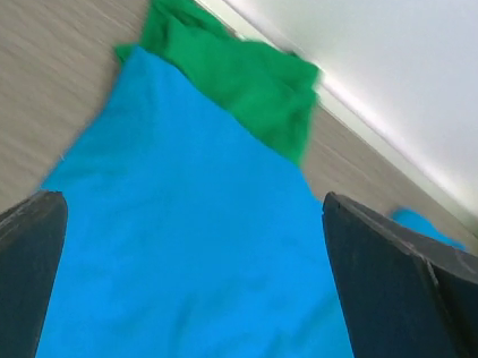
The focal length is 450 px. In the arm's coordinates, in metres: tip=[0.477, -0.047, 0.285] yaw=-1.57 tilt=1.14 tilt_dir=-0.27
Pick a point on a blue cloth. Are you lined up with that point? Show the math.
Blue cloth: at (194, 304)
Where the gripper would land if lowered straight down: (37, 221)
Gap right in the picture ≈ 0.149 m
Gap up in the picture ≈ -0.077 m
Picture right, in the arm's axes = (cos(yaw), sin(yaw)) = (cos(-1.57), sin(-1.57)) = (0.001, -1.000)
Picture up, in the arm's axes = (-sin(yaw), cos(yaw)) = (1.000, 0.001)
Move = gap right × picture right + gap up × picture up = 0.149 × (0.001, -1.000) + (-0.077) × (1.000, 0.001) = (-0.077, -0.149) m
Goal = tip + move = (0.477, -0.047) + (-0.077, -0.149) = (0.400, -0.196) m
Distance to move = √((-0.077)² + (-0.149)²) = 0.168 m
Lined up (within 0.02 m)? 0.168 ≥ 0.02, so no
